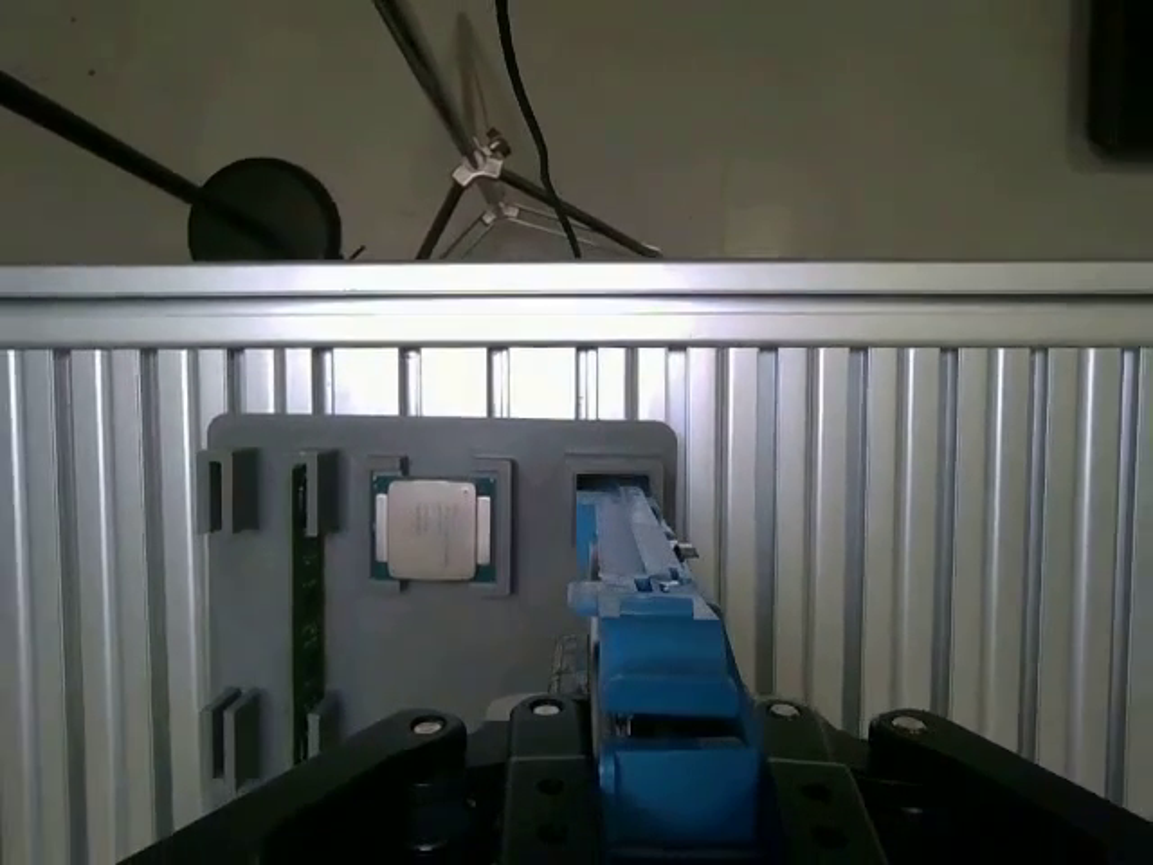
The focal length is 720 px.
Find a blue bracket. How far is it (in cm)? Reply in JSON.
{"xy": [678, 730], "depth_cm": 10.7}
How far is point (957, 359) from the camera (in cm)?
32.0
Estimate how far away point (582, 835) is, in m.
0.08
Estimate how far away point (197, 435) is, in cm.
31.9
